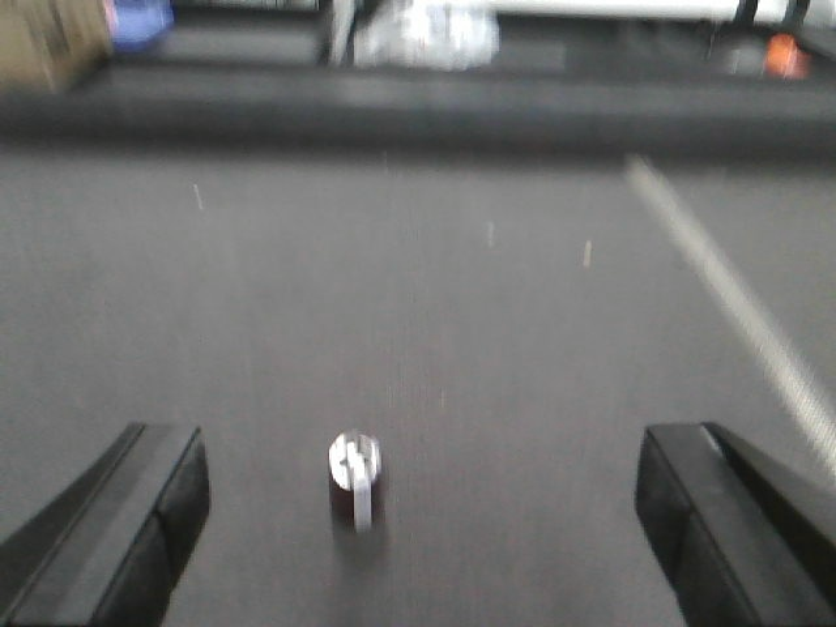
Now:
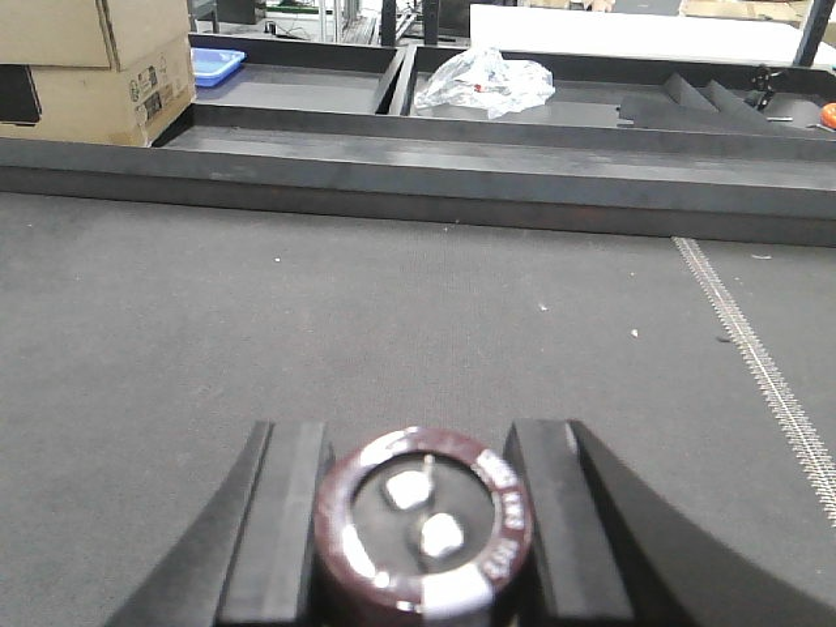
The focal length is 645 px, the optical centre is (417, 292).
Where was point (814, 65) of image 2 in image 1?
[755, 22]
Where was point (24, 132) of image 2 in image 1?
out of view
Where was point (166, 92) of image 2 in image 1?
[75, 31]
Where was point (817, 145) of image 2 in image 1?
[764, 81]
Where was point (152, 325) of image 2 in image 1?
[52, 263]
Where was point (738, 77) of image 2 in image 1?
[682, 36]
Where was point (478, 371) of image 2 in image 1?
[421, 296]
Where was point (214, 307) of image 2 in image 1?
[125, 244]
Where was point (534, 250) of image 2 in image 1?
[480, 181]
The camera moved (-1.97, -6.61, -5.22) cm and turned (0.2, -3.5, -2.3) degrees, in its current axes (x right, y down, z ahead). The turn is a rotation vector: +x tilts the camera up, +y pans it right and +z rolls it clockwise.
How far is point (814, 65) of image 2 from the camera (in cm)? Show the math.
Match in image 1: (755, 22)
Lens distortion: small
Corrected for the turn = (755, 22) rotated by (-0.2, 3.5, 2.3) degrees = (817, 30)
Parallax in y = 30 − 65 = -35 px
Pixels from centre = 30 − 292 = -262 px
Depth = (focal length × move down − pixels from centre × move ahead) ÷ parallax = (645 × (-6.61) − (-262) × (-5.22)) ÷ (-35) = (-4263.45 − 1367.64) ÷ (-35) = -5631.09 ÷ (-35) = 160.9 cm
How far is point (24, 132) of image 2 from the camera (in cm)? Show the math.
Match in image 1: out of view, so can't triangulate
Estimated depth ≈ 81.4 cm
